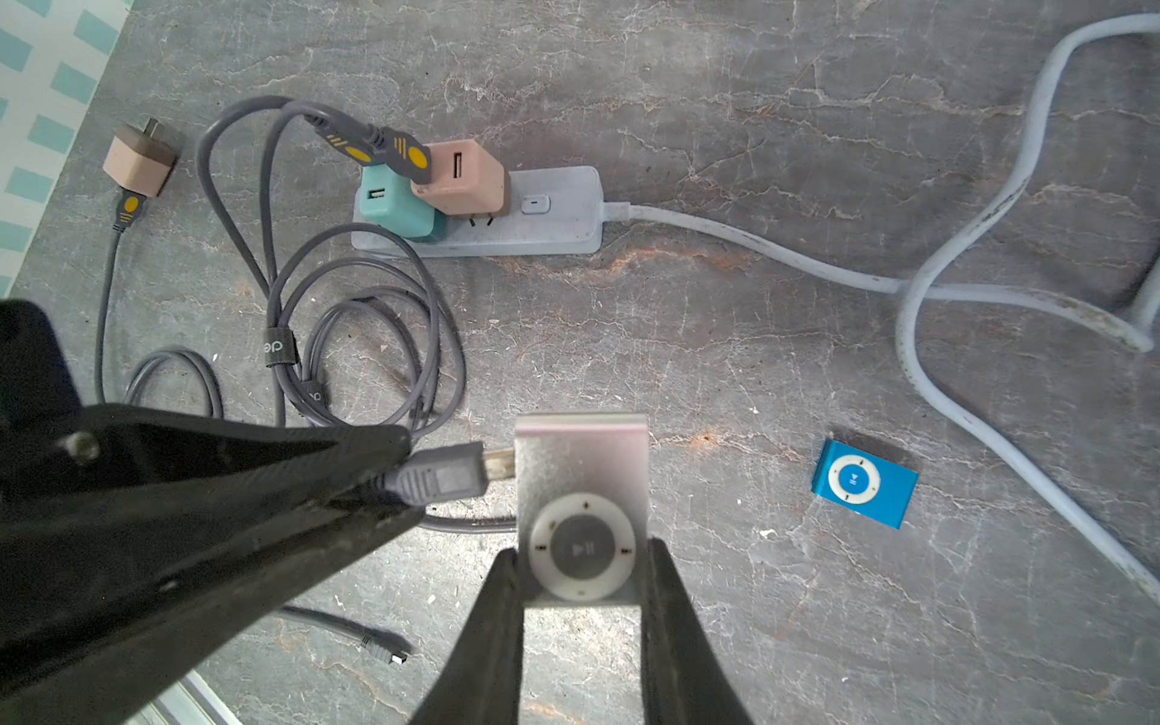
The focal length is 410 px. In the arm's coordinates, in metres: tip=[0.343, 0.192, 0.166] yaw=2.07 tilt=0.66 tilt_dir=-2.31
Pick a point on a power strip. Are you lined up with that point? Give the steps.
Power strip: at (558, 215)
Going straight down, the gripper lands at: (574, 582)
Error right in the image: about -0.042 m
Error up in the image: about 0.147 m
Image right, in the arm's axes = (cos(yaw), sin(yaw)) = (cos(2.07), sin(2.07)) = (-0.479, 0.878)
Image up, in the arm's axes = (-sin(yaw), cos(yaw)) = (-0.878, -0.479)
Move = error right * image right + error up * image up = -0.042 * (-0.479, 0.878) + 0.147 * (-0.878, -0.479) = (-0.109, -0.107) m
New position = tip + move = (0.343, 0.192) + (-0.109, -0.107) = (0.234, 0.085) m
Length of the move = sqrt((-0.109)^2 + (-0.107)^2) = 0.153 m
Lined up (within 0.02 m)? 0.153 >= 0.02, so no
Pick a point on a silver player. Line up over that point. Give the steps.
Silver player: at (580, 464)
Going straight down, the gripper lands at: (574, 582)
Error right in the image: about 0.004 m
Error up in the image: about 0.026 m
Image right, in the arm's axes = (cos(yaw), sin(yaw)) = (cos(2.07), sin(2.07)) = (-0.479, 0.878)
Image up, in the arm's axes = (-sin(yaw), cos(yaw)) = (-0.878, -0.479)
Move = error right * image right + error up * image up = 0.004 * (-0.479, 0.878) + 0.026 * (-0.878, -0.479) = (-0.025, -0.009) m
New position = tip + move = (0.343, 0.192) + (-0.025, -0.009) = (0.318, 0.183) m
Length of the move = sqrt((-0.025)^2 + (-0.009)^2) = 0.027 m
Lined up already (within 0.02 m)? 0.027 >= 0.02, so no
